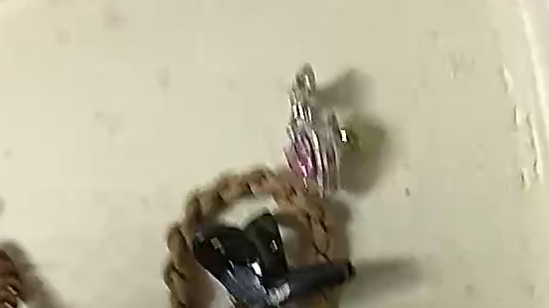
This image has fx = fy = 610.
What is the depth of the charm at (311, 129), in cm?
15.7
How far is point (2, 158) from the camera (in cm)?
20.2
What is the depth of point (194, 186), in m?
0.171
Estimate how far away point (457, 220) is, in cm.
14.5
